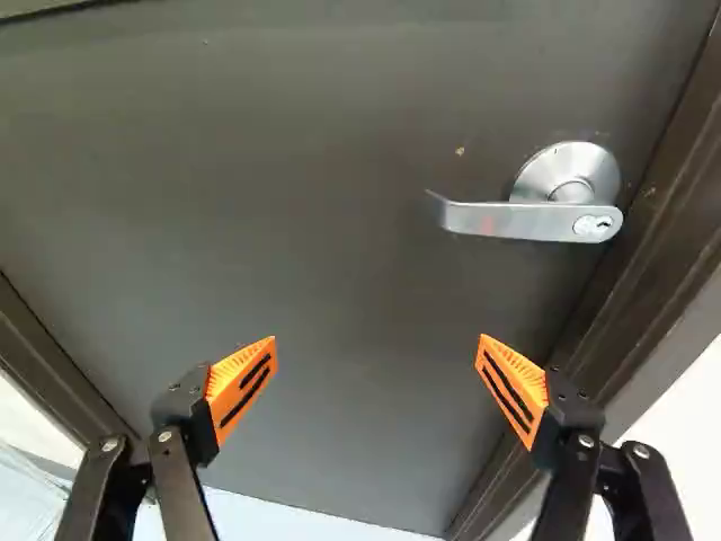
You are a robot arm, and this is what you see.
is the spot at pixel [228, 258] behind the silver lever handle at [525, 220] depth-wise yep
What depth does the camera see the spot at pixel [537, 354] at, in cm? about 35.4 cm
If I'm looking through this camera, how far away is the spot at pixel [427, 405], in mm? about 451 mm
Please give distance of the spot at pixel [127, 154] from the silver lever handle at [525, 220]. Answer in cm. about 41.4 cm
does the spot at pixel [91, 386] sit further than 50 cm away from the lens yep
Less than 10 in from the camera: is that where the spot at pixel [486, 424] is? nope
